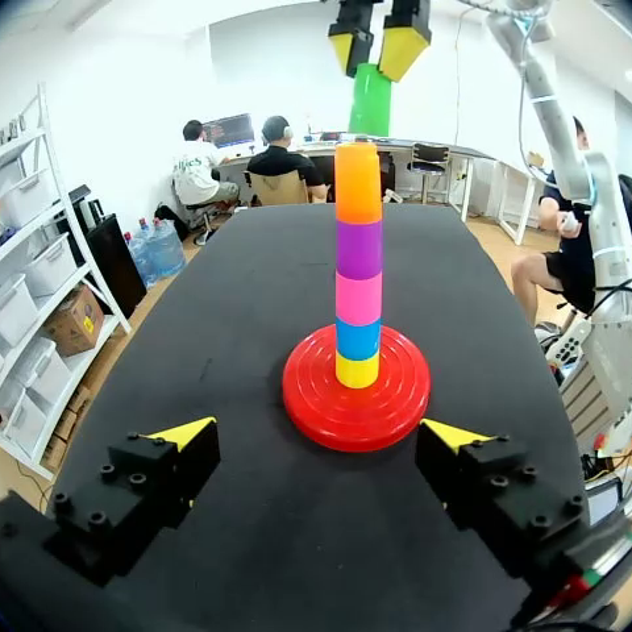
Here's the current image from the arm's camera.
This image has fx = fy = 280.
Is the purple cylinder at x=358, y=240 narrow enough to fit between fingers that open to 0.01 meters? no
Going from the green cylinder at x=370, y=86 to the purple cylinder at x=358, y=240, what are the camera-frame left/right, up/down and forward/back distances? In m, please. left 0.003 meters; down 0.087 meters; forward 0.068 meters
How should the green cylinder at x=370, y=86 be displaced, using the camera's left/right, up/down and forward/back directions, so that it sits where the orange cylinder at x=358, y=165 is? In m, please. left 0.006 meters; down 0.043 meters; forward 0.038 meters
